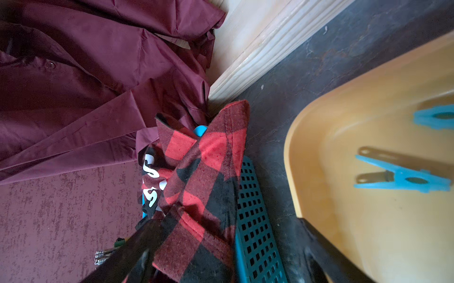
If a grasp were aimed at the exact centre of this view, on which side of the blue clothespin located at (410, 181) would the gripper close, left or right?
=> left
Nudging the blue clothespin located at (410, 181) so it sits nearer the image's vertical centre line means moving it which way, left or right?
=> left
